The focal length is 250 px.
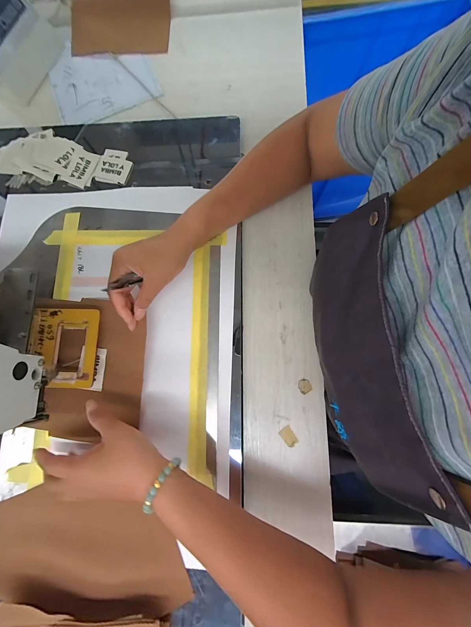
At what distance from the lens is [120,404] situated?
336mm

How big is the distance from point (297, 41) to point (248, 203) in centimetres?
38.2

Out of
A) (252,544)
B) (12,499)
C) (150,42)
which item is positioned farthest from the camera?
(150,42)

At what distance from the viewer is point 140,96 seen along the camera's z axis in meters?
0.43

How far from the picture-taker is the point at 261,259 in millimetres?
381

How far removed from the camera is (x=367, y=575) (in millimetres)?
246

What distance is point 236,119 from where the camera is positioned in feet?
1.32

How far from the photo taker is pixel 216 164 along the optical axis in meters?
0.39

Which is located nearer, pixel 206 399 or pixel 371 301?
pixel 371 301

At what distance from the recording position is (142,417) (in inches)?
13.14

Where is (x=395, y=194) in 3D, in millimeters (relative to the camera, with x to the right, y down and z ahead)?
(135, -102, 212)

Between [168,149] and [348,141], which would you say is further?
[168,149]

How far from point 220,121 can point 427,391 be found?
46.5 centimetres

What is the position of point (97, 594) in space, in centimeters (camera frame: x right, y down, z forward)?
(-16.9, 34.1, 31.0)

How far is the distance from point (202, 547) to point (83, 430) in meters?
0.21

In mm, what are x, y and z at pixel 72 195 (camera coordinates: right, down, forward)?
(-266, -193, 387)

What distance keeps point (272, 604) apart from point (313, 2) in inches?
104.51

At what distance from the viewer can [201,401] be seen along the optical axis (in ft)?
1.12

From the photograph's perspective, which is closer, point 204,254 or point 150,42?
point 204,254

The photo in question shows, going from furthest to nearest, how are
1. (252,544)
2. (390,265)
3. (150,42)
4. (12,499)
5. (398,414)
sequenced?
(150,42) → (12,499) → (252,544) → (390,265) → (398,414)

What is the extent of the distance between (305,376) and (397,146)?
0.28 meters

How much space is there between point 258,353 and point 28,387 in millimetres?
272

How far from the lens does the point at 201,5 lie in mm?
466
